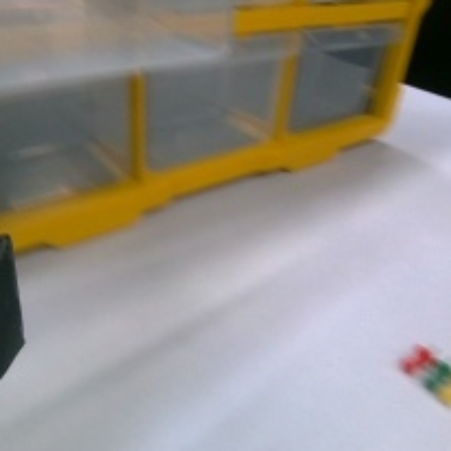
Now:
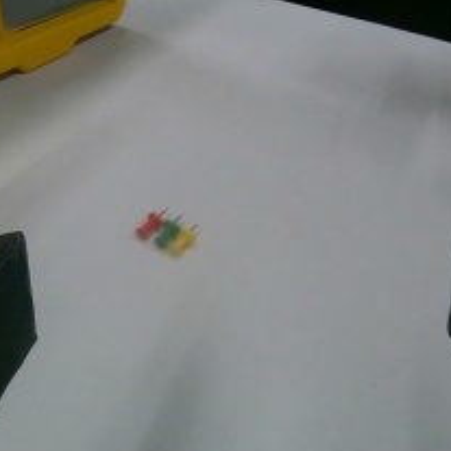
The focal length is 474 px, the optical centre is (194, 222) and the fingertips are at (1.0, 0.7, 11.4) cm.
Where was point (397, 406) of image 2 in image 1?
out of view
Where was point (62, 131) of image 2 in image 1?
[322, 236]
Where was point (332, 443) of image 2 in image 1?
out of view
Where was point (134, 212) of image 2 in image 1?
[397, 339]
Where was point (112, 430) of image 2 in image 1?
out of view
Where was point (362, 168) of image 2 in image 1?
out of view
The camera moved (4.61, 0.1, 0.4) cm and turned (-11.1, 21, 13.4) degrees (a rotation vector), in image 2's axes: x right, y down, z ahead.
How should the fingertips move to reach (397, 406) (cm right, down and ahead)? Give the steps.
Same point in image 1: out of view, so can't triangulate
Estimated depth ≈ 18.8 cm
Right of the camera = (x − centre x) × depth ÷ focal length = (397 − 194) × 18.8 ÷ 474 = 8.1 cm
Down from the camera = (y − centre y) × depth ÷ focal length = (406 − 222) × 18.8 ÷ 474 = 7.3 cm
From the fingertips = (right, down, depth) − fingertips = (8.1, 7.3, 18.8) − (1.0, 0.7, 11.4) = (7.1, 6.6, 7.4) cm
Between the fingers? no
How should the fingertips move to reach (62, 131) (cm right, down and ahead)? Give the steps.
Same point in image 1: (322, 236)
Lens distortion: small
Corrected for the turn = (322, 236) rotated by (11.1, -21, -13.4) degrees = (136, 135)
Shift in x = 136 − 62 = 74 px
Pixels from centre = 136 − 194 = -58 px
Depth = (focal length × move right − pixels from centre × move ahead) ÷ shift = (474 × 4.61 − (-58) × 0.4) ÷ 74 = (2185.14 − (-23.2)) ÷ 74 = 2208.34 ÷ 74 = 29.8 cm
Right of the camera = (x − centre x) × depth ÷ focal length = (62 − 194) × 29.8 ÷ 474 = -8.3 cm
Down from the camera = (y − centre y) × depth ÷ focal length = (131 − 222) × 29.8 ÷ 474 = -5.7 cm
From the fingertips = (right, down, depth) − fingertips = (-8.3, -5.7, 29.8) − (1.0, 0.7, 11.4) = (-9.3, -6.4, 18.4) cm
Between the fingers? no
